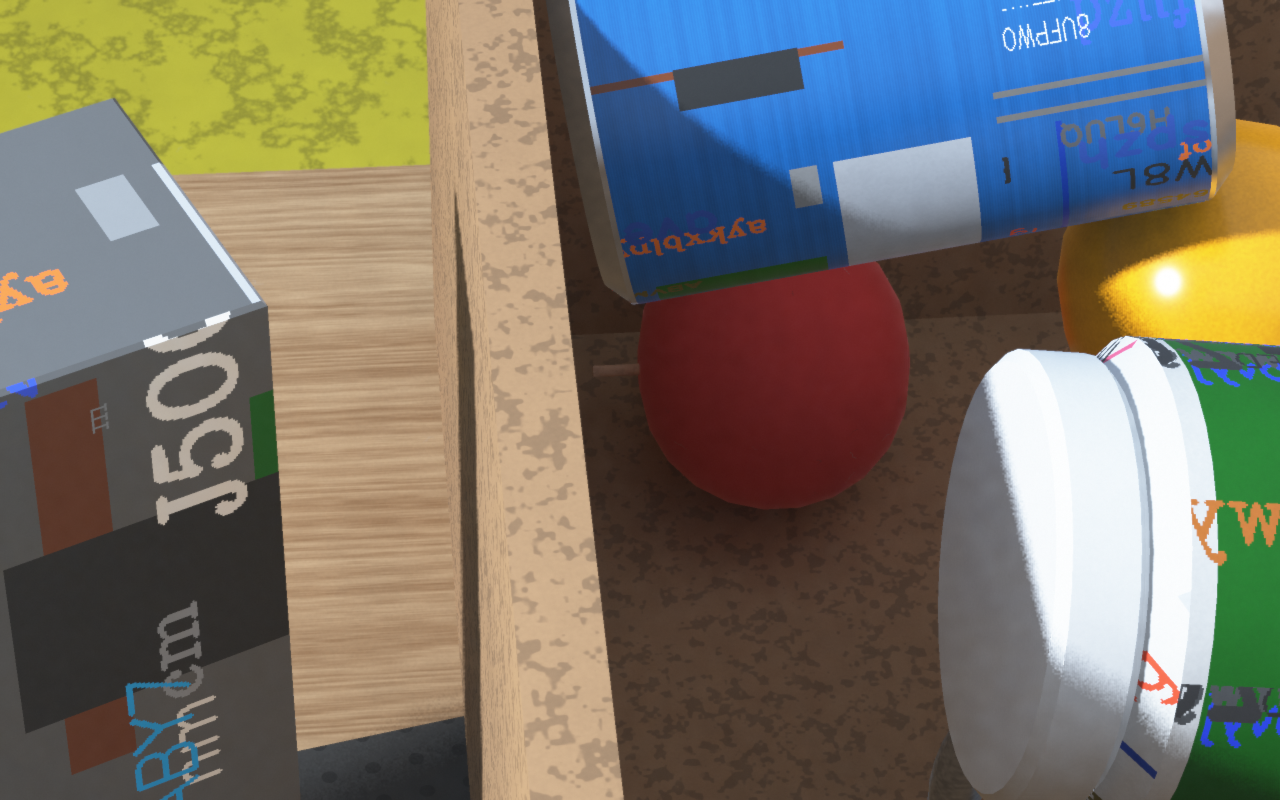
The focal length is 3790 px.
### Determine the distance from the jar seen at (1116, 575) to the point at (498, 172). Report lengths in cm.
About 11.3 cm, straight-line.

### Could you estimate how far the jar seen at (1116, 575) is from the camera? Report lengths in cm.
It's roughly 58.2 cm from the lens.

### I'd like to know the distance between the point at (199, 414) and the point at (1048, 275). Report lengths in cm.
33.1 cm or so.

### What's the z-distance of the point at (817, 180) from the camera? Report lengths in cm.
The camera is 63.1 cm from the point at (817, 180).

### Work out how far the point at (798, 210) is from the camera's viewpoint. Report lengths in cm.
Maybe 63.5 cm.

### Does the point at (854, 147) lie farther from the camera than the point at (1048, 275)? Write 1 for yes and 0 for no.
0

